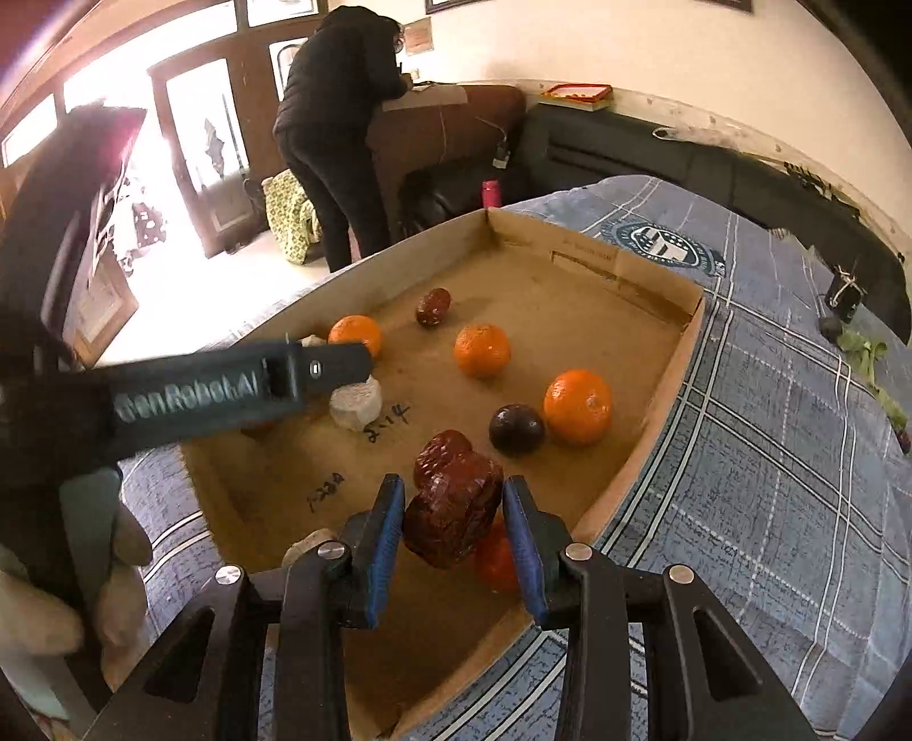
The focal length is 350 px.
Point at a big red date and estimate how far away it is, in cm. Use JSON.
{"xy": [454, 508], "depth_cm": 10.6}
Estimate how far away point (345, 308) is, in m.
0.236
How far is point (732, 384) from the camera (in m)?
0.189
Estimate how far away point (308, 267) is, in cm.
194.3
